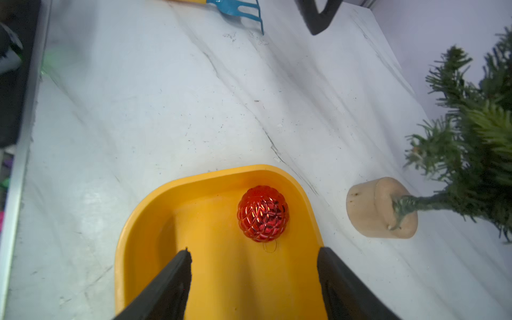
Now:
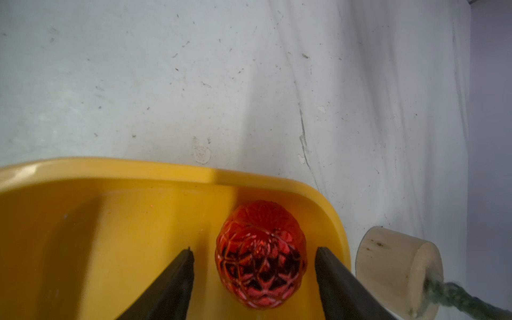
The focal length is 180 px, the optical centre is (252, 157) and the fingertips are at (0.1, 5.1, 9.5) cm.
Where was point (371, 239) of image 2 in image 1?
[351, 194]
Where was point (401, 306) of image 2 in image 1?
[380, 226]
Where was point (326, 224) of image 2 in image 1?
[289, 185]
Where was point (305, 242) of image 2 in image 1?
[283, 196]
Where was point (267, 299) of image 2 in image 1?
[268, 229]
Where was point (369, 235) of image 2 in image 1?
[350, 192]
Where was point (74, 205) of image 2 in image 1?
[163, 221]
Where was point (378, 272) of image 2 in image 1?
[361, 212]
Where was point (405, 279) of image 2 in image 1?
[374, 206]
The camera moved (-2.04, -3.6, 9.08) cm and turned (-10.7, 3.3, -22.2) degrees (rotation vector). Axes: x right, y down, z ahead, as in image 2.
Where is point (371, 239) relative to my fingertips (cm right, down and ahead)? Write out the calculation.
In image 1: (351, 194)
Lens distortion: small
Corrected for the turn = (351, 194) rotated by (10.7, -3.3, 22.2) degrees = (321, 191)
Shift in x = 321 − 371 = -50 px
Pixels from centre = 321 − 252 = 69 px
Depth = (focal length × move right − pixels from centre × move ahead) / shift = (180 × (-2.04) − 69 × 9.08) / (-50) = (-367.2 − 626.52) / (-50) = -993.72 / (-50) = 19.9 cm
Right of the camera ≈ 13.1 cm
Down from the camera ≈ 8.5 cm
Offset = (right, down, depth) − fingertips = (13.1, 8.5, 19.9) − (0.1, 5.1, 9.5) = (13.0, 3.4, 10.4) cm
Is that point where the fingertips would close? no
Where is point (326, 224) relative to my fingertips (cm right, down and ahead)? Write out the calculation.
In image 1: (289, 185)
Lens distortion: small
Corrected for the turn = (289, 185) rotated by (10.7, -3.3, 22.2) degrees = (271, 161)
Shift in y = 161 − 224 = -63 px
Pixels from centre = 161 − 157 = 4 px
Depth = (focal length × move down − pixels from centre × move ahead) / shift = (180 × (-3.6) − 4 × 9.08) / (-63) = (-648 − 36.32) / (-63) = -684.32 / (-63) = 10.9 cm
Right of the camera ≈ 4.4 cm
Down from the camera ≈ 3.8 cm
Offset = (right, down, depth) − fingertips = (4.4, 3.8, 10.9) − (0.1, 5.1, 9.5) = (4.3, -1.3, 1.4) cm
Is that point where the fingertips would close? no
